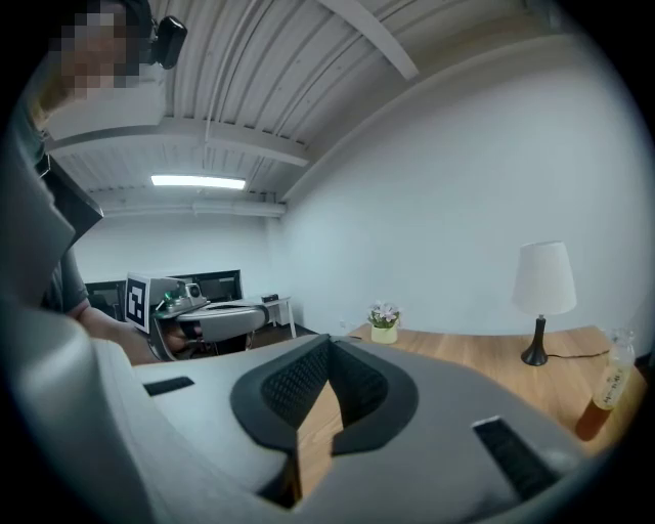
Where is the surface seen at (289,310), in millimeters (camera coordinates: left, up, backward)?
(609, -811, -2338)

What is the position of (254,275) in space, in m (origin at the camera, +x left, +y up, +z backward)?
(1.444, -0.326, -2.873)

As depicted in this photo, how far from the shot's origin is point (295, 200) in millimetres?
2364

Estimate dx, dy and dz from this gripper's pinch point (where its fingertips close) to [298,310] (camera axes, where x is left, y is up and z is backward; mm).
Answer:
(508, -848, -2506)

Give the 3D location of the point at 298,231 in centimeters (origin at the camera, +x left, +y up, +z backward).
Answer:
(45.7, 42.7, -236.0)

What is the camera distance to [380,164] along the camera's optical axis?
1210 mm

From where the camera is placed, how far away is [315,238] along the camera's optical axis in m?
2.05

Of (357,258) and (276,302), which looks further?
(276,302)

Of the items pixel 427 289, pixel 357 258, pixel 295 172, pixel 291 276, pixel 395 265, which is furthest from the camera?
pixel 291 276

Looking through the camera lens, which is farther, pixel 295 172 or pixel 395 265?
pixel 295 172

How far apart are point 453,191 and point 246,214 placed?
9.254ft

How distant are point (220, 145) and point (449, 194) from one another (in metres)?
2.12

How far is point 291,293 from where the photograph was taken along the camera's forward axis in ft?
8.98

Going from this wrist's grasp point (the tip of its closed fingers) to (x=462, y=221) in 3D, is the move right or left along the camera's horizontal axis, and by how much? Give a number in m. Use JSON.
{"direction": "right", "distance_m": 0.891}

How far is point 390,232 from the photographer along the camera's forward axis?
1252mm

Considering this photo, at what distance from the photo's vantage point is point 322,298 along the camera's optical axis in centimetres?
204.7

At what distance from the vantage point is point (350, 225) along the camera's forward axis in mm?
1576

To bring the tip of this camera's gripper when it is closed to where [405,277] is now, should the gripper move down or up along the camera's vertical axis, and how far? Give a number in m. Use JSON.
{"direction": "down", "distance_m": 0.100}

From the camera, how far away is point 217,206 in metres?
1.98

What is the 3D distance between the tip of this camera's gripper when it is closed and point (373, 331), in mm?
628

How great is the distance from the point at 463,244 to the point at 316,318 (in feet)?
6.55

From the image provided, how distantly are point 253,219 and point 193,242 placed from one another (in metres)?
1.22

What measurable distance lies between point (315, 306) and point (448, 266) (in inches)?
68.74

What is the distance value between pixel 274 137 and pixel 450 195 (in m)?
1.95

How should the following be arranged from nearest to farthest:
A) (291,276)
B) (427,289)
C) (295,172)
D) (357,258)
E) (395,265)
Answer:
(427,289)
(395,265)
(357,258)
(295,172)
(291,276)

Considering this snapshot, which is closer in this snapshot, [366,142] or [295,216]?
[366,142]

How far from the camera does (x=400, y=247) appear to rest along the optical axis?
119.4 centimetres
